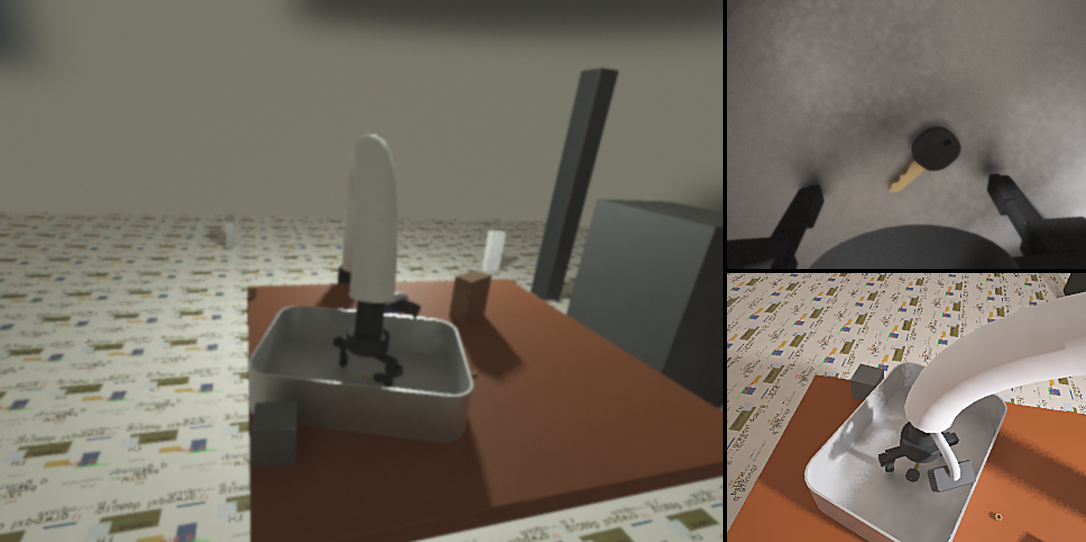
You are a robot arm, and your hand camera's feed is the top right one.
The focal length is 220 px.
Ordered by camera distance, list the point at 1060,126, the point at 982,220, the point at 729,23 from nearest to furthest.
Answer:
the point at 729,23
the point at 1060,126
the point at 982,220

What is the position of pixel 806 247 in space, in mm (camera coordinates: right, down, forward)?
(-65, 73, 141)

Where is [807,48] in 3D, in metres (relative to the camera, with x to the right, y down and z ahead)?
(-0.039, -0.034, 0.085)

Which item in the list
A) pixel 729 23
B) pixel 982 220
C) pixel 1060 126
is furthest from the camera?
pixel 982 220

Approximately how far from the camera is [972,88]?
99 millimetres

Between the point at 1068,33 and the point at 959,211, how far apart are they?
10.8 centimetres

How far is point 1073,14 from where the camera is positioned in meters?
0.087

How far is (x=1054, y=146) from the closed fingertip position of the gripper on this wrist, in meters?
0.084

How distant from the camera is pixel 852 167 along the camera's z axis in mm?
114

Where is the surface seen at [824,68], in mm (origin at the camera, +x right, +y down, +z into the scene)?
(-33, -27, 89)

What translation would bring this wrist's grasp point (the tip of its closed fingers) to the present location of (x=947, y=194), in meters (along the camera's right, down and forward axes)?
(0.025, 0.007, 0.010)

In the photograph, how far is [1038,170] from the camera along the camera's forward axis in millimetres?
126

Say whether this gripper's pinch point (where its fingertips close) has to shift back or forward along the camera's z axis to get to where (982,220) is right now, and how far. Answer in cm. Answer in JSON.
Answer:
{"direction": "forward", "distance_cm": 2.4}

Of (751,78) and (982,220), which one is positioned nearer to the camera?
(751,78)

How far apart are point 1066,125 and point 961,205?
0.237 ft

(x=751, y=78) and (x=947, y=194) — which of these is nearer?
(x=751, y=78)

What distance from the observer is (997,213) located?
14.1 centimetres

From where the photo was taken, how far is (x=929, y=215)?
137 millimetres

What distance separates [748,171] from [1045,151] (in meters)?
0.156

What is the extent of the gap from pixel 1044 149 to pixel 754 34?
145 mm

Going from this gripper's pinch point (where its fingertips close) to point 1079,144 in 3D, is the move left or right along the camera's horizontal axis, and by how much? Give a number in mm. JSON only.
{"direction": "right", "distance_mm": 95}

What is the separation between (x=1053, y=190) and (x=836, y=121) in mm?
135

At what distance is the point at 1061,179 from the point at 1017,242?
0.060m

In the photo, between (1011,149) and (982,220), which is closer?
(1011,149)

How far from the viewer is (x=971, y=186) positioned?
128mm

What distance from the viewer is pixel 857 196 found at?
12.4 centimetres

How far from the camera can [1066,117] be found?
0.111 metres
